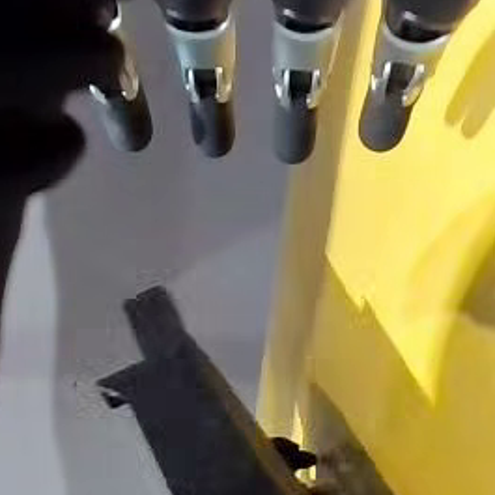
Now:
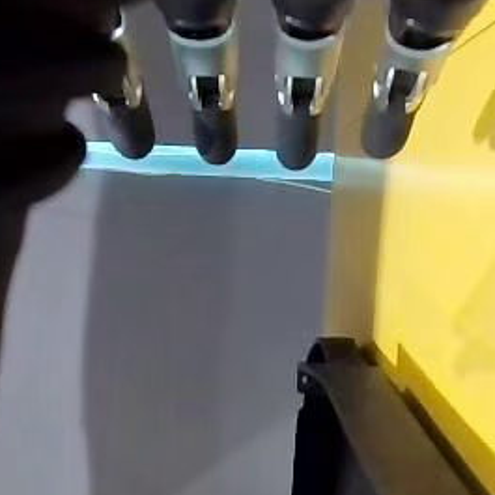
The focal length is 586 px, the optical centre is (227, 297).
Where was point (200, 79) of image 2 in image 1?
on the gripper
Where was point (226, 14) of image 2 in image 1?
on the gripper
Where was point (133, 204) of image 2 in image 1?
out of view
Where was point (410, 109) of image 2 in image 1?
on the gripper
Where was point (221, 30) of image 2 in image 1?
on the gripper
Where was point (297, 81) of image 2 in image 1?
on the gripper
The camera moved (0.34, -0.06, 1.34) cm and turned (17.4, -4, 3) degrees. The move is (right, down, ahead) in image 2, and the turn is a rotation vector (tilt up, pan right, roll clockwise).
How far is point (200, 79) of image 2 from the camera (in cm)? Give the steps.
In image 1: it moves with the camera, so can't triangulate
Depth ~ 15.1 cm
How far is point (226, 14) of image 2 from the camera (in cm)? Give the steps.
In image 1: it moves with the camera, so can't triangulate
Depth ~ 11.8 cm
